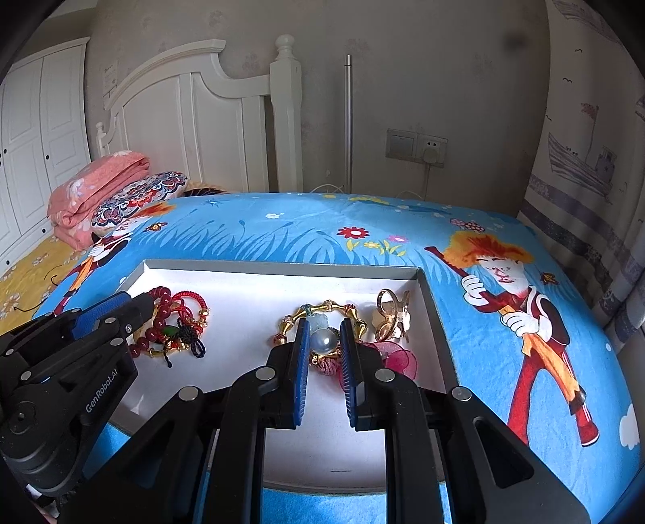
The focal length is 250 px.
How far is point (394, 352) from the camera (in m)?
0.149
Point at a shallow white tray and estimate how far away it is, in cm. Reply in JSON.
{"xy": [321, 457], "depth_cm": 11.7}
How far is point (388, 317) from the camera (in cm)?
18.1
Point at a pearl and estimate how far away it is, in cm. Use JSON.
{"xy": [323, 341], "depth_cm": 12.0}
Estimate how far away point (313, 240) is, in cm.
31.6
